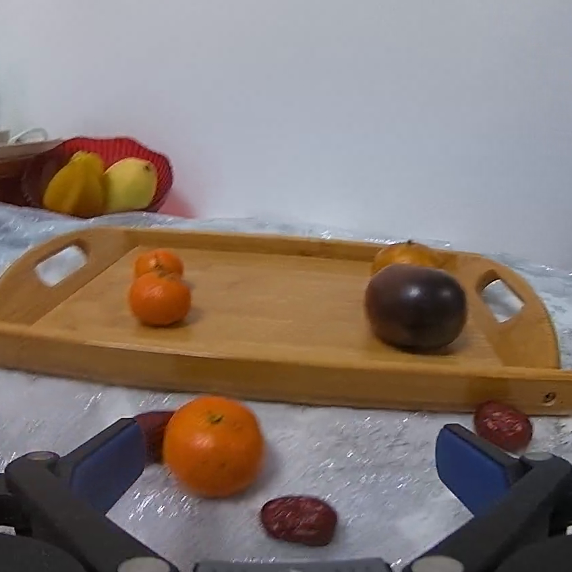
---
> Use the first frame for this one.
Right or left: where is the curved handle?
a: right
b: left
b: left
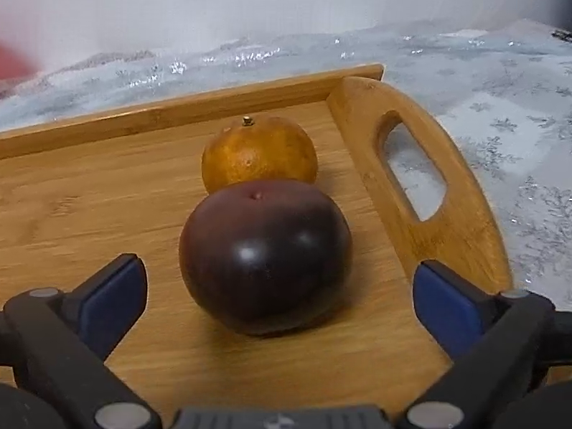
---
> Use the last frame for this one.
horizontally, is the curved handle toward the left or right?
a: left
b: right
b: right
